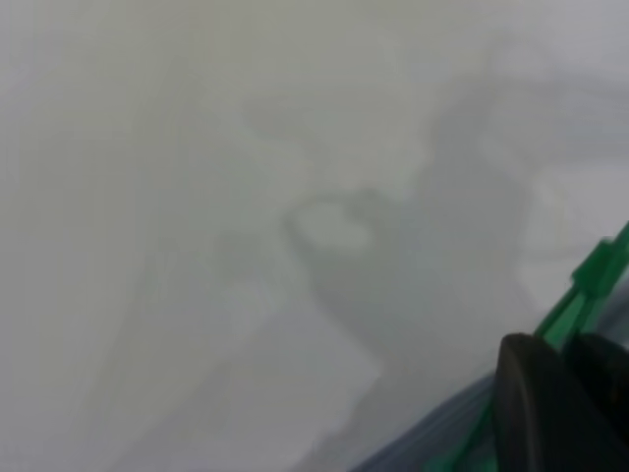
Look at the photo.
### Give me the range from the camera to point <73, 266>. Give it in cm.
~31.5 centimetres.

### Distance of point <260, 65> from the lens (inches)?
~14.3 inches.

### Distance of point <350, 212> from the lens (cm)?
~32.6 centimetres.

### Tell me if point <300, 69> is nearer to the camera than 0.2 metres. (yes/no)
No.

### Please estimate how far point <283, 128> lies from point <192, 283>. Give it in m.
~0.104 metres.

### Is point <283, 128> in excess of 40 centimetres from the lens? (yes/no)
No.

